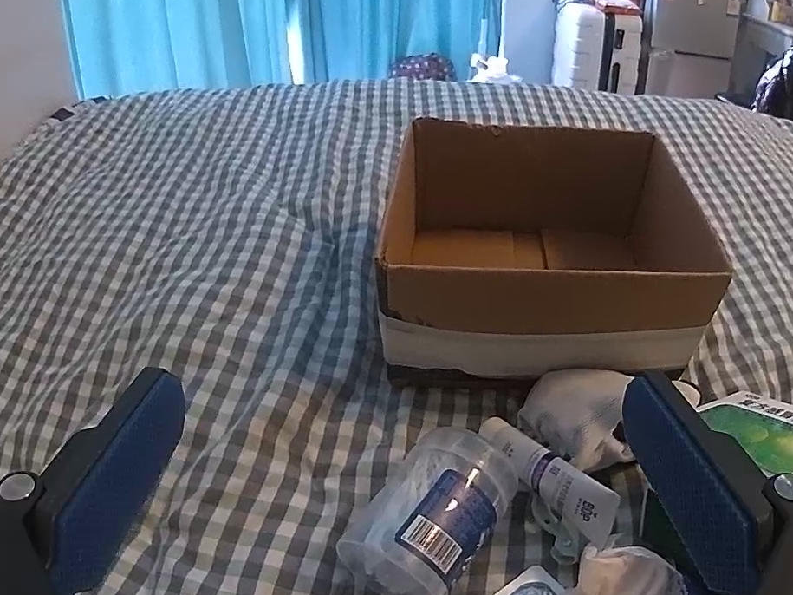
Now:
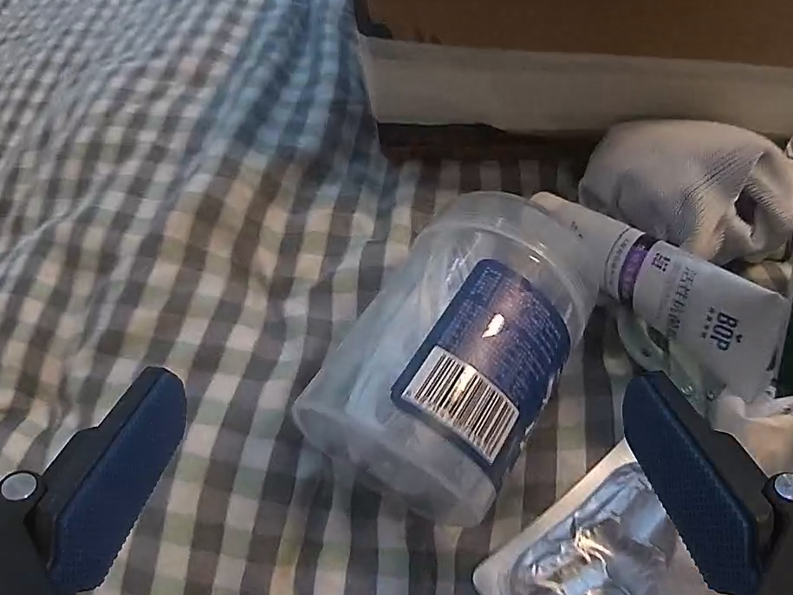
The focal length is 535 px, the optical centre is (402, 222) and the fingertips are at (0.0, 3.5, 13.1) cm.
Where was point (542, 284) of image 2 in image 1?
[480, 484]
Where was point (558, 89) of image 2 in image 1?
[510, 351]
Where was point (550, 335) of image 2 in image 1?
[483, 511]
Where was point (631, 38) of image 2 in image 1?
[558, 326]
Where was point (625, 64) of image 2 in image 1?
[556, 337]
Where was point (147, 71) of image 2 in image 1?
[217, 295]
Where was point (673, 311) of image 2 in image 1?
[560, 499]
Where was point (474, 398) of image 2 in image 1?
[437, 542]
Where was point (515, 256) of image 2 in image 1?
[466, 467]
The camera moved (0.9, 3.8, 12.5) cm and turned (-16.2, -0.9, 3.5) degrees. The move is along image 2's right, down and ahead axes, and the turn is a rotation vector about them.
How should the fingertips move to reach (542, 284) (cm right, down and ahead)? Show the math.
In image 1: (480, 484)
Lens distortion: too large to triangulate
Depth by eye ≈ 14.6 cm
Right of the camera = (x − centre x) × depth ÷ focal length = (542 − 402) × 14.6 ÷ 535 = 3.8 cm
Down from the camera = (y − centre y) × depth ÷ focal length = (284 − 222) × 14.6 ÷ 535 = 1.7 cm
Offset = (right, down, depth) − fingertips = (3.8, 1.7, 14.6) − (0.0, 3.5, 13.1) = (3.8, -1.8, 1.5) cm
Would the fingertips close on that exact spot? no
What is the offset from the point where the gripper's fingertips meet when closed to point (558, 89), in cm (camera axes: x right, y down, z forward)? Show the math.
In image 1: (510, 351)
Lens distortion: too large to triangulate
Depth by eye ≈ 20.7 cm
Right of the camera ≈ 6.4 cm
Down from the camera ≈ -5.4 cm
Offset = (right, down, depth) − fingertips = (6.4, -5.4, 20.7) − (0.0, 3.5, 13.1) = (6.4, -8.9, 7.6) cm
Would the fingertips close on that exact spot? no
